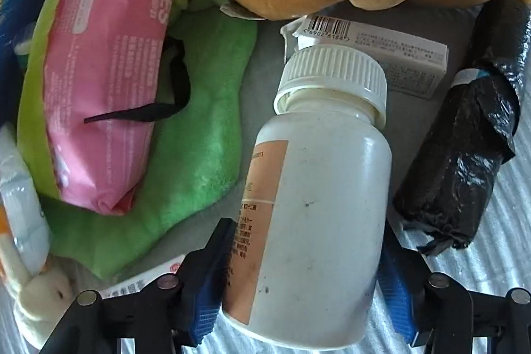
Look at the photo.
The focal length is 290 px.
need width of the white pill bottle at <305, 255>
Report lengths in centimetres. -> About 4.6 cm, judging by the image.
